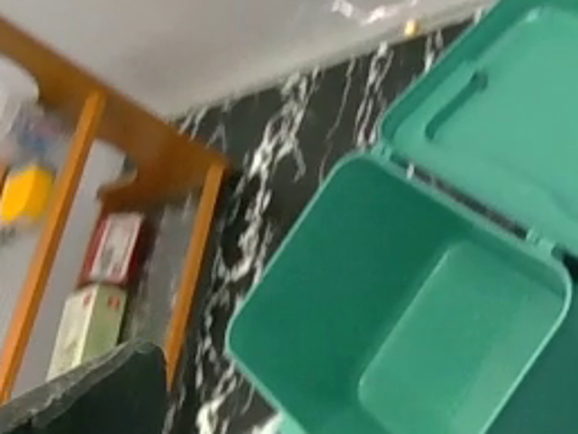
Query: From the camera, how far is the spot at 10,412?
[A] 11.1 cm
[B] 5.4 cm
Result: A
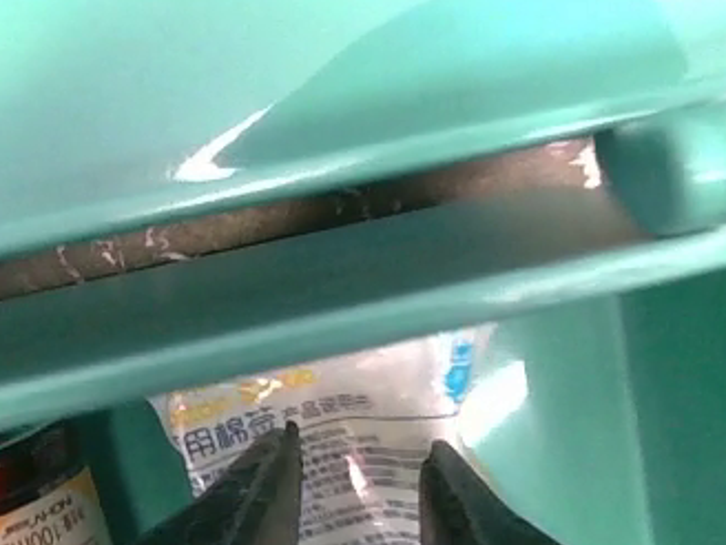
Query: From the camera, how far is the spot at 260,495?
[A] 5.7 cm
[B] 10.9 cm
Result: B
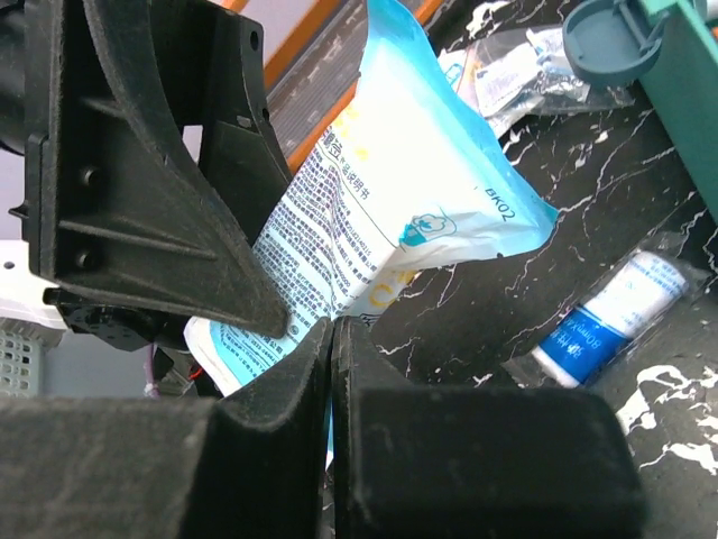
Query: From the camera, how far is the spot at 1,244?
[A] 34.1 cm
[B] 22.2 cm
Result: A
